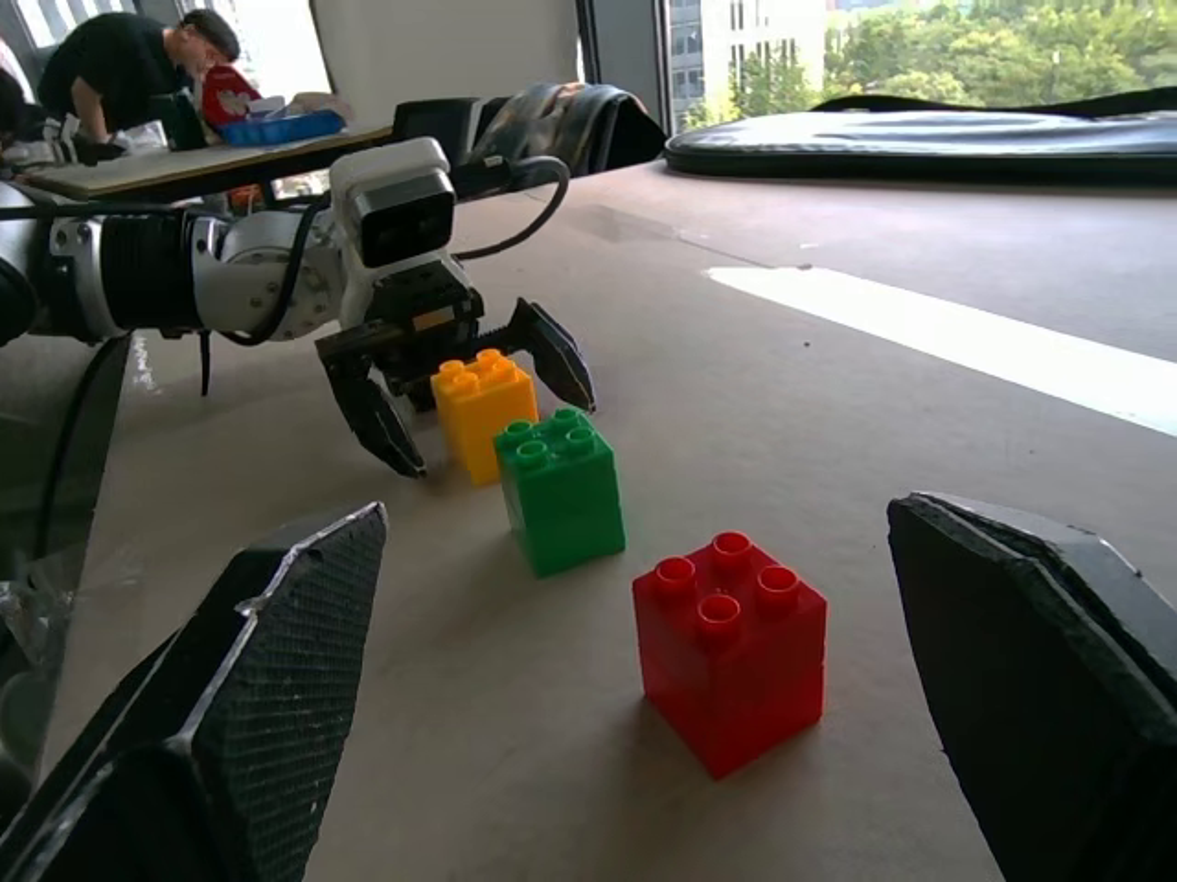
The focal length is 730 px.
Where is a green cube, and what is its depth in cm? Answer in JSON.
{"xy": [558, 469], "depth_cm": 21.8}
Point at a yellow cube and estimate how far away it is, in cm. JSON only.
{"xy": [488, 394], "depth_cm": 27.1}
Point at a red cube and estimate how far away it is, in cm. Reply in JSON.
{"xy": [729, 623], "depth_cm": 14.7}
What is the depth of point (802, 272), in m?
0.438
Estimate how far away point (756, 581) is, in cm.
15.7
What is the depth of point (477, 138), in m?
1.334
